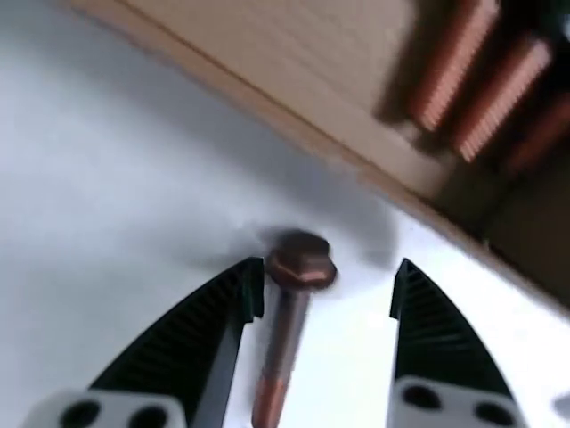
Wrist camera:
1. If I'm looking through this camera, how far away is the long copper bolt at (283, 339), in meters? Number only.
0.133
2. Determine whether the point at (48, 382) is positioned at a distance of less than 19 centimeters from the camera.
Yep.
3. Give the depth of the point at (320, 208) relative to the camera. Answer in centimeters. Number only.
12.9
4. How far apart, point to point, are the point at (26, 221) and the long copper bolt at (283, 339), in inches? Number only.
3.4
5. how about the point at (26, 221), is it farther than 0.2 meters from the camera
Nope.
